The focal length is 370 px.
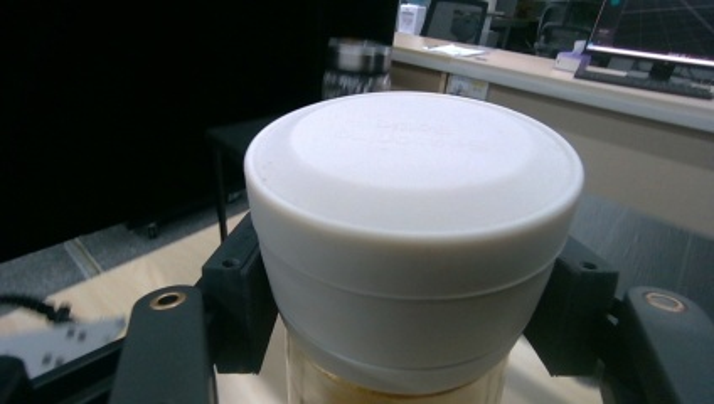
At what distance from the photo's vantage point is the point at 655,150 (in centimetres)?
120.5

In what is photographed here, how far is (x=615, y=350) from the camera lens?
0.230 feet

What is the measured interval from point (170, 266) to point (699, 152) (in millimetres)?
1493

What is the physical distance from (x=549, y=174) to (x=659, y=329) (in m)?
0.031

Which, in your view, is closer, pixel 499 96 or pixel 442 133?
pixel 442 133

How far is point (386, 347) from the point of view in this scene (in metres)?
0.063

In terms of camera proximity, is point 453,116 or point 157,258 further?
point 157,258

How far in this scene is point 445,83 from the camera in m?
1.601

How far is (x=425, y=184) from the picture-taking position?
2.40 inches

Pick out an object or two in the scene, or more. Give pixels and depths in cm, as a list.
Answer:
- broad white lid [411,180]: 6.2 cm

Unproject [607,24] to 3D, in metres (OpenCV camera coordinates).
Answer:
(0.977, -0.692, 1.416)

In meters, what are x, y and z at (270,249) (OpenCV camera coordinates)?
(-0.015, 0.009, 0.065)

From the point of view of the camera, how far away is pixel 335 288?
5.8 cm

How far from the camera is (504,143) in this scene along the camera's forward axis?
0.237 feet

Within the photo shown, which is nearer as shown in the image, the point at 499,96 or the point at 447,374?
the point at 447,374

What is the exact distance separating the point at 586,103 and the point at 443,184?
4.912ft

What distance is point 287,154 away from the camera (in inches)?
2.68
